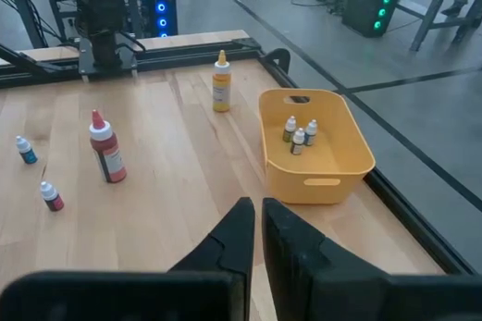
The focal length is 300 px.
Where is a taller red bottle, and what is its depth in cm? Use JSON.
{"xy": [103, 137], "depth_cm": 40.2}
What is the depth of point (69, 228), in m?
0.40
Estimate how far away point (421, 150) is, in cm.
183.1
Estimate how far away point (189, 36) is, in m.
0.87
